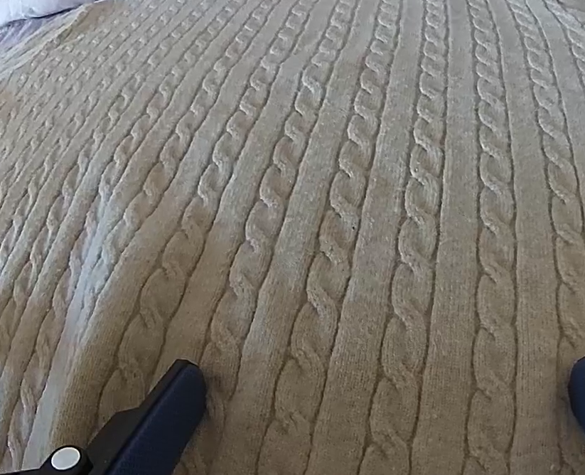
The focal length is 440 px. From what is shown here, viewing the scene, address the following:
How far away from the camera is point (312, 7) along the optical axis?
0.745 feet

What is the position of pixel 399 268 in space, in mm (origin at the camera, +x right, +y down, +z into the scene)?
(27, 8, 110)

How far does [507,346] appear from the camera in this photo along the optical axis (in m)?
0.091

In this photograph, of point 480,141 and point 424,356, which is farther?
point 480,141

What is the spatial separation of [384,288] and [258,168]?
6.0cm

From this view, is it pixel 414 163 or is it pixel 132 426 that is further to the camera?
pixel 414 163

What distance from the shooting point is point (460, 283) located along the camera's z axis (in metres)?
0.103

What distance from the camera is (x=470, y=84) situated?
0.508ft

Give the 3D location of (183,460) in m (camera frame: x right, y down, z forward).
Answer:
(-0.028, 0.050, 0.090)

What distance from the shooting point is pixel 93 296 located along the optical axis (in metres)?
0.121

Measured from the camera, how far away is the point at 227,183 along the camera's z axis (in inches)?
5.51

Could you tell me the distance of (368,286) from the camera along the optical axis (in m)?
0.108

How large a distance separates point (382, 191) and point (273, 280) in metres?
0.042

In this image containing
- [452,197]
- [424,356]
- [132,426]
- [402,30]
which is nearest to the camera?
[132,426]

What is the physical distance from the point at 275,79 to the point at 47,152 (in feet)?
0.362

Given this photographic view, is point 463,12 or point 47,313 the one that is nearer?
point 47,313

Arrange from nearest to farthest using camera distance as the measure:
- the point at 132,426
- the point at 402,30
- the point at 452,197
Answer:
the point at 132,426 < the point at 452,197 < the point at 402,30

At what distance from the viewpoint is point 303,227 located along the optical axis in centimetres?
12.4

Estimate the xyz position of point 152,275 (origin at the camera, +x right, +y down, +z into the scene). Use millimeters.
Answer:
(-41, 11, 121)

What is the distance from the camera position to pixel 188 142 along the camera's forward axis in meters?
0.158

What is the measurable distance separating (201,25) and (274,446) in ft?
0.762

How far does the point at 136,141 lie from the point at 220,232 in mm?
68

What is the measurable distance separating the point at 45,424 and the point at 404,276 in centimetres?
10.9
